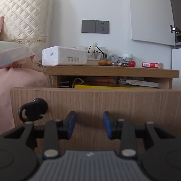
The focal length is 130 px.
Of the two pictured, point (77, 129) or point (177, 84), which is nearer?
point (77, 129)

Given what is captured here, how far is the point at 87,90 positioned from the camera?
161 mm

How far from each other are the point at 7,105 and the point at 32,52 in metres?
0.292

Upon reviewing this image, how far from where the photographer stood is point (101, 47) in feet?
2.345

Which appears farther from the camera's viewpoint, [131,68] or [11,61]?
[11,61]

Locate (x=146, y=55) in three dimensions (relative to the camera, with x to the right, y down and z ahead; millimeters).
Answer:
(374, -228, 789)

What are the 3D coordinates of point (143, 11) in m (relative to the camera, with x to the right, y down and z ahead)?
(0.352, -0.513, 0.704)

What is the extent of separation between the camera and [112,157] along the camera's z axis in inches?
2.30

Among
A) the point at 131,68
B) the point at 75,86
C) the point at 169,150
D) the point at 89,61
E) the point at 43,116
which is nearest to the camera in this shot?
the point at 169,150

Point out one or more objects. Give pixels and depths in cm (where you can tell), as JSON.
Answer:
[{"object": "red ball", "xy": [132, 63], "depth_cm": 56.8}, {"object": "black hook", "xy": [33, 109], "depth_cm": 14.2}, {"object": "white box", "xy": [63, 56], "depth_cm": 38.0}, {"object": "wooden nightstand", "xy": [112, 71], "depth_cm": 33.4}, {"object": "red pack", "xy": [152, 65]}]

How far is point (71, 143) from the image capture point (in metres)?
0.169

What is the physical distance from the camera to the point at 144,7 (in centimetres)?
69.6

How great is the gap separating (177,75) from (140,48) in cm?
49.6

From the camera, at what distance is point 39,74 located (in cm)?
54.4

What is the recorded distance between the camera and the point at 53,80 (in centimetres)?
36.2

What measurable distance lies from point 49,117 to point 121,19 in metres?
0.790

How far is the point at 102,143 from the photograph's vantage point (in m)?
0.168

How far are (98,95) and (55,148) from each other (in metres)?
0.101
